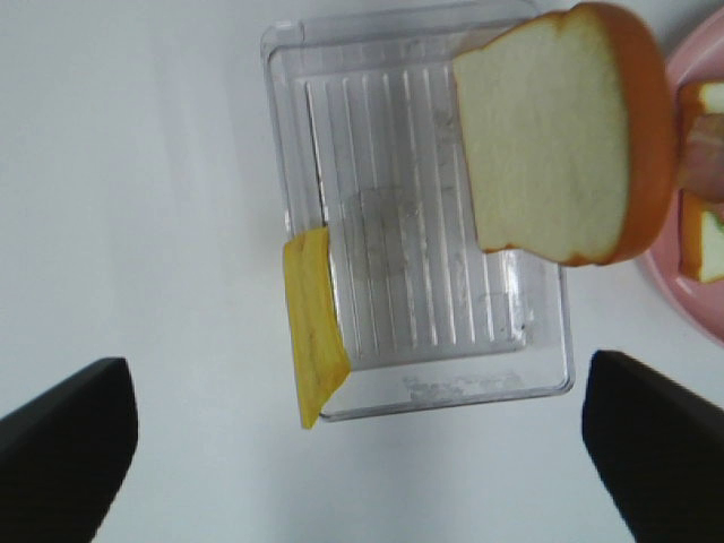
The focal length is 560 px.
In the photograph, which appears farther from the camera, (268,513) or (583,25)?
(268,513)

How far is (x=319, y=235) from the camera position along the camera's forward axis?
30.4cm

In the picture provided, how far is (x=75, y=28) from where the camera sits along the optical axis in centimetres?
30.0

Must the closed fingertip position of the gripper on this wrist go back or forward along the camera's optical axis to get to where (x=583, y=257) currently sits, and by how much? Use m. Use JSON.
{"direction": "forward", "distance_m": 0.095}

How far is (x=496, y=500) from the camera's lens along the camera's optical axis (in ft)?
1.102

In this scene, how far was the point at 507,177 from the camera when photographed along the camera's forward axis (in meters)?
0.264

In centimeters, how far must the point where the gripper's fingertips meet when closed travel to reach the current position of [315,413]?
14.8

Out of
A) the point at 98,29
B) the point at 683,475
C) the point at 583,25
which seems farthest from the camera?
the point at 98,29

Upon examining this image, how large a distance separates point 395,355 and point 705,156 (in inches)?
7.59

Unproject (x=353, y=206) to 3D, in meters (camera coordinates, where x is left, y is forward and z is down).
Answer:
(0.004, 0.315, -0.023)

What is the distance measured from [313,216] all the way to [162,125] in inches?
3.77

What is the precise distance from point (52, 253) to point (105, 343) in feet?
0.187

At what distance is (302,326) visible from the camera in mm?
262

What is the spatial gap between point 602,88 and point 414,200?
5.49 inches

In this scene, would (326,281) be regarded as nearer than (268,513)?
Yes

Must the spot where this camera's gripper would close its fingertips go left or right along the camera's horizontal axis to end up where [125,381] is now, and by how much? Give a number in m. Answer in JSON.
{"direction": "left", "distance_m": 0.048}

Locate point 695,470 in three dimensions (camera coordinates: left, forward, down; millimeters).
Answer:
(-52, 87, 34)

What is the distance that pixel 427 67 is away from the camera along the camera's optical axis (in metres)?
0.309

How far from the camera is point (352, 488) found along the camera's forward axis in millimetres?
331

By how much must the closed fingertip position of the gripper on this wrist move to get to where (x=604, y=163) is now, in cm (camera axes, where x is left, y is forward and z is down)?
(-8.4, 7.2, -6.0)

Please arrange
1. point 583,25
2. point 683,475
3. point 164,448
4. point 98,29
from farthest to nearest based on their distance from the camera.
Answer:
point 164,448, point 98,29, point 583,25, point 683,475

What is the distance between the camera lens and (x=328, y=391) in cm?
28.3

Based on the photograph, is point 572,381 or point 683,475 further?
point 572,381

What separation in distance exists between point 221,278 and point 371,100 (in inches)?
5.15

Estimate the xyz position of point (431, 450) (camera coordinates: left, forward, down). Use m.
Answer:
(-0.042, 0.331, 0.121)

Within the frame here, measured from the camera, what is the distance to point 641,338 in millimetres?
330

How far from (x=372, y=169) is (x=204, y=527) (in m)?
0.231
